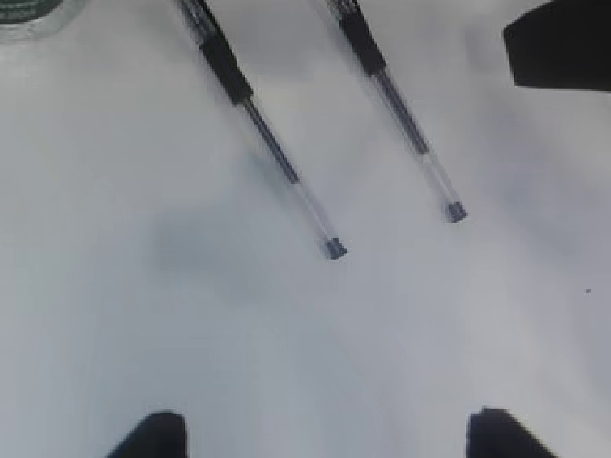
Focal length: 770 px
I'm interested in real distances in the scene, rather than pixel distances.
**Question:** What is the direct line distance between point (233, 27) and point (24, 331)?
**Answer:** ~163 mm

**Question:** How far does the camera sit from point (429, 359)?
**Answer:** ~358 mm

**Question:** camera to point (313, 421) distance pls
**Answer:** ~332 mm

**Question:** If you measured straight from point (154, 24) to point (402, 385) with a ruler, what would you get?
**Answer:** ~196 mm

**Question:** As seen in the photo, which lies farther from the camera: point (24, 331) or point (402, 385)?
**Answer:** Point (402, 385)

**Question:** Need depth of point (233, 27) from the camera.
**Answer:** ~358 mm

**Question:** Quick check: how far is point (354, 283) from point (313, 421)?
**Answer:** ~65 mm

